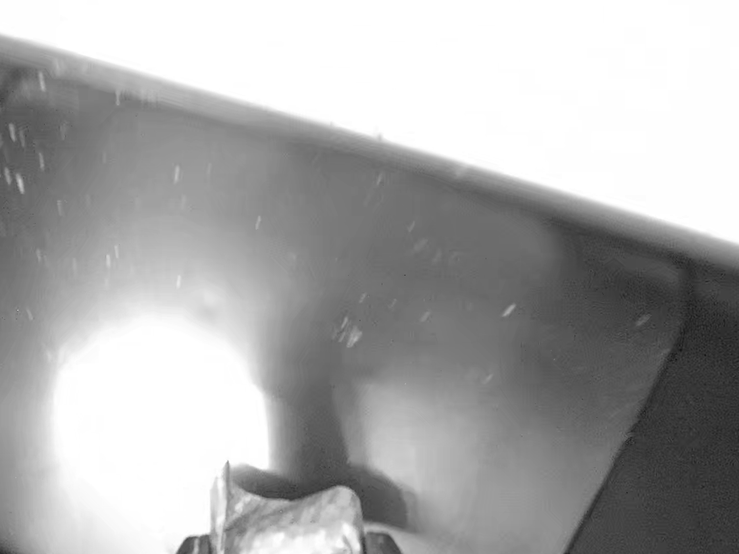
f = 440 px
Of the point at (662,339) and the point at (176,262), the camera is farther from the point at (662,339).
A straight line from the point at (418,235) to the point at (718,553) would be 0.088 meters long.
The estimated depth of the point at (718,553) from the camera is 0.105 meters.
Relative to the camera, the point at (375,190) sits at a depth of 0.115 meters.
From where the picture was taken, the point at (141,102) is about 0.103 meters away.
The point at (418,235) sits 0.119 meters from the camera.
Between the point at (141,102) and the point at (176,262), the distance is 0.038 meters.
